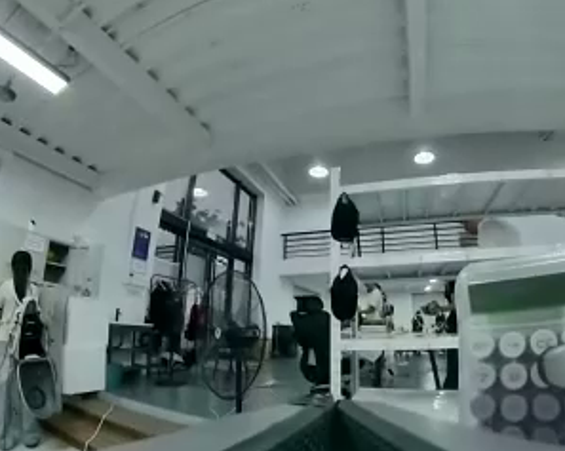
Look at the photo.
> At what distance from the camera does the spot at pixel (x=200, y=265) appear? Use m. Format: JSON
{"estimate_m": 5.7}
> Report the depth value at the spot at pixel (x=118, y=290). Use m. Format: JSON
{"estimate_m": 3.6}
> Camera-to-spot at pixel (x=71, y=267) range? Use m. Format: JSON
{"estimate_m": 2.8}
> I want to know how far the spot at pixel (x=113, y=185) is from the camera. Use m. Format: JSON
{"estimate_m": 3.4}
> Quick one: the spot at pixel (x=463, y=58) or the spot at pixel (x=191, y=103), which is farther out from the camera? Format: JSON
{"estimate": "spot at pixel (x=191, y=103)"}
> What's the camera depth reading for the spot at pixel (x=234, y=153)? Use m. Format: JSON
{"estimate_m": 2.7}
